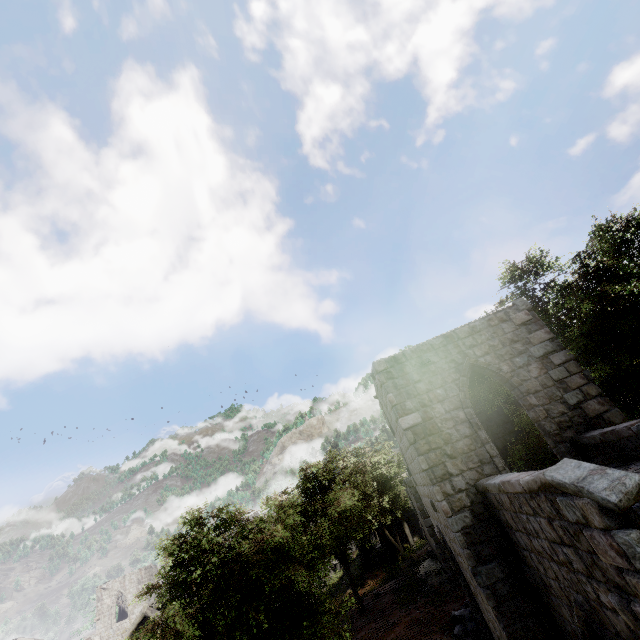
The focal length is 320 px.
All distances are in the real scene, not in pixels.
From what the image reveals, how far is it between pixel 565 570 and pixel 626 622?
4.65 ft

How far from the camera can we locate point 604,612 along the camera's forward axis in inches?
199

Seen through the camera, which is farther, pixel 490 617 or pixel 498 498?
pixel 490 617

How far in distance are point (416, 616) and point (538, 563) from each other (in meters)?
11.8

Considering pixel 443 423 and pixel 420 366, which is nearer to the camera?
pixel 443 423

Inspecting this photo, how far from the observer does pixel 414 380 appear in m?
11.0

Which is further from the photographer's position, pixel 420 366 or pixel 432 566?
pixel 432 566

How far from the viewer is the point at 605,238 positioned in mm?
12125

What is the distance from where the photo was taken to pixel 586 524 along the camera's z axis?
453cm

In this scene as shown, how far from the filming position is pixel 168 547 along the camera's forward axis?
8008 millimetres

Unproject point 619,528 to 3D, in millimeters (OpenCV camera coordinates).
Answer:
(3713, 2585, 3967)

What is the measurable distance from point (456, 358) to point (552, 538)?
5904 millimetres

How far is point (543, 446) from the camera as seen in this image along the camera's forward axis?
12.3 meters

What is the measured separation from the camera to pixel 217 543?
8812mm

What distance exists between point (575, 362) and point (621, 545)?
25.8ft

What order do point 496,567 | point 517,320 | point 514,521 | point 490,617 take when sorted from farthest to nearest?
point 517,320
point 490,617
point 496,567
point 514,521

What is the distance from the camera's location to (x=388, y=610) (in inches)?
655

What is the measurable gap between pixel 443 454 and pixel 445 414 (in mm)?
1214

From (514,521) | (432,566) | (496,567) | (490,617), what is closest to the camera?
(514,521)

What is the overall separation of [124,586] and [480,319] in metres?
50.6

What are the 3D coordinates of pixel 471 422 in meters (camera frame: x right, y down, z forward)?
(4.71, 3.19, 9.95)

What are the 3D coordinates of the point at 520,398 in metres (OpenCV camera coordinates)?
(6.40, 2.51, 10.22)

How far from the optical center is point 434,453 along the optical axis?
9.82m
